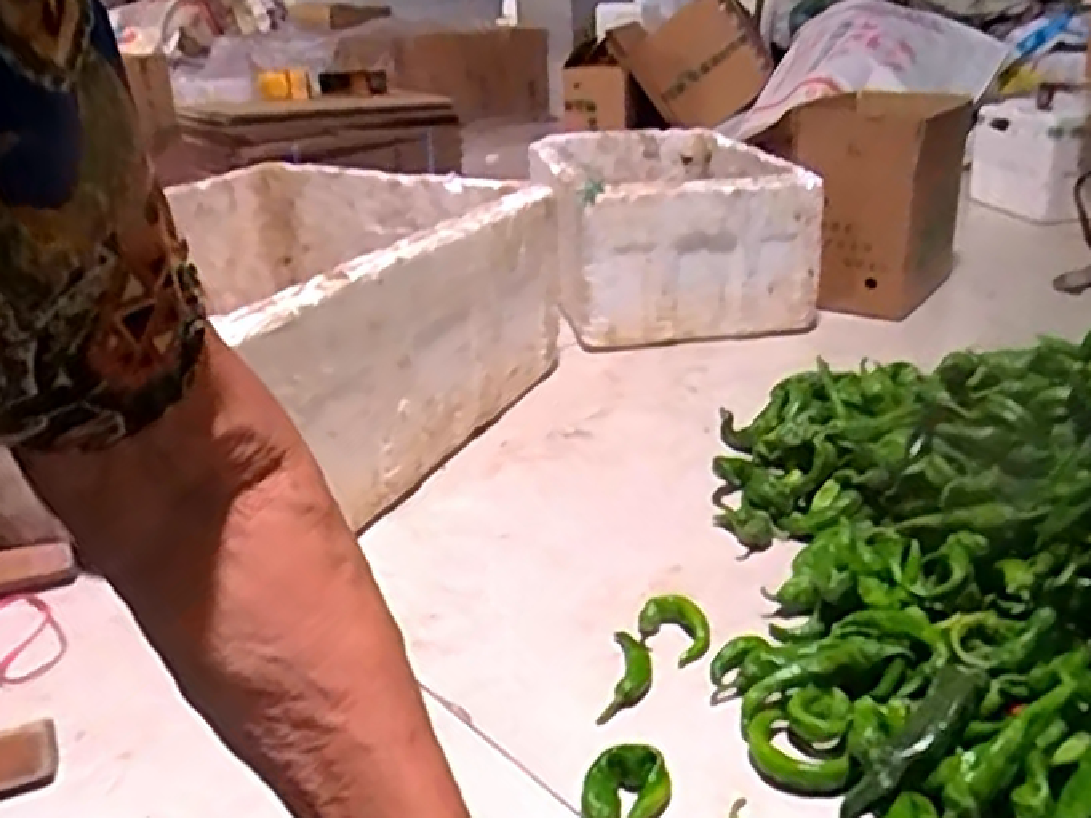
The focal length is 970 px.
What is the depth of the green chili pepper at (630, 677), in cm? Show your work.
Edge pixels: (622, 631), (602, 724)
Actual size ≈ 7.0 cm
Size in the image = √((622 − 602)² + (724 − 631)²) = 95 px
Distance from the camera = focal length × actual size / size in the image = 970 × 7.0 / 95 = 71.5 cm
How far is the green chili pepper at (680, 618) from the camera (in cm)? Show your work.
Edge pixels: (644, 603), (708, 650)
Actual size ≈ 6.2 cm
Size in the image = √((708 − 644)² + (650 − 603)²) = 79 px
Distance from the camera = focal length × actual size / size in the image = 970 × 6.2 / 79 = 76.1 cm
